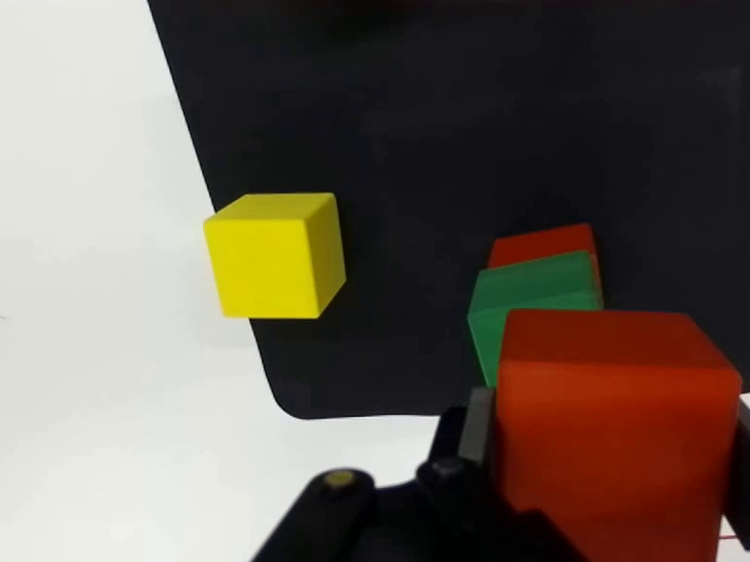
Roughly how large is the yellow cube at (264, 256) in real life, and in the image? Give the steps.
Real span ≈ 6.2 cm
Opposite edges: (211, 258), (342, 254)
Span in the image = sqrt((342 - 211)^2 + (258 - 254)^2) = 131 px
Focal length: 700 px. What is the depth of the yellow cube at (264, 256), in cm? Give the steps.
Distance = focal length * real span / span in the image = 700 * 6.2 / 131 = 33.1 cm
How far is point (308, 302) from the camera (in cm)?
32.8
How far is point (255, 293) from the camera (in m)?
0.329
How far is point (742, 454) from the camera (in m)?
0.149
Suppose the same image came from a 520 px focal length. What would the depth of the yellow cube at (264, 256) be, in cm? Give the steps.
Distance = focal length * real span / span in the image = 520 * 6.2 / 131 = 24.6 cm
